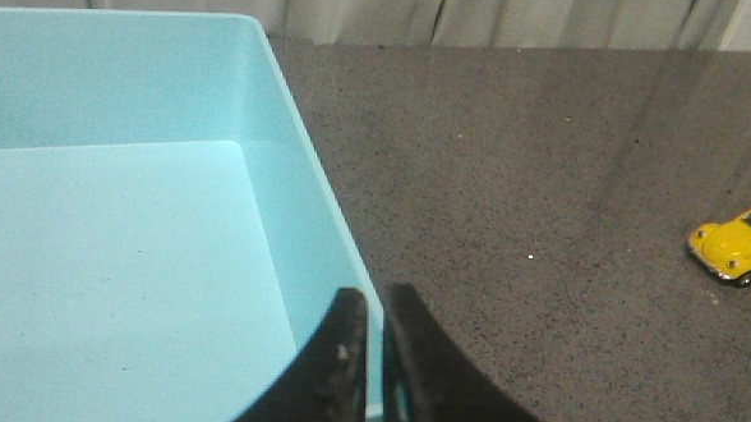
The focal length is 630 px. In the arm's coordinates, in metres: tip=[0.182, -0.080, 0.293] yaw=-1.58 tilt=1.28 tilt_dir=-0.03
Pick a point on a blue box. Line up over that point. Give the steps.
Blue box: pixel (159, 243)
Where the gripper would land: below the picture
Offset right in the picture ≈ -0.108 m
Offset up in the picture ≈ 0.213 m
Picture right, in the arm's axes = (cos(yaw), sin(yaw)) = (cos(-1.58), sin(-1.58)) = (-0.009, -1.000)
Picture up, in the arm's axes = (-sin(yaw), cos(yaw)) = (1.000, -0.009)
Move = offset right × picture right + offset up × picture up = -0.108 × (-0.009, -1.000) + 0.213 × (1.000, -0.009) = (0.214, 0.106) m
New position = tip + move = (0.182, -0.080) + (0.214, 0.106) = (0.396, 0.026) m
Length of the move = √(0.214² + 0.106²) = 0.239 m
Lined up before moving (within 0.02 m)? 0.239 ≥ 0.02, so no
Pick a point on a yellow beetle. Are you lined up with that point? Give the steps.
Yellow beetle: pixel (740, 250)
Where the gripper would land: below the picture
Offset right in the picture ≈ 0.283 m
Offset up in the picture ≈ 0.253 m
Picture right, in the arm's axes = (cos(yaw), sin(yaw)) = (cos(-1.58), sin(-1.58)) = (-0.009, -1.000)
Picture up, in the arm's axes = (-sin(yaw), cos(yaw)) = (1.000, -0.009)
Move = offset right × picture right + offset up × picture up = 0.283 × (-0.009, -1.000) + 0.253 × (1.000, -0.009) = (0.250, -0.285) m
New position = tip + move = (0.182, -0.080) + (0.250, -0.285) = (0.432, -0.365) m
Length of the move = √(0.250² + (-0.285)²) = 0.379 m
Lined up (within 0.02 m)? 0.379 ≥ 0.02, so no
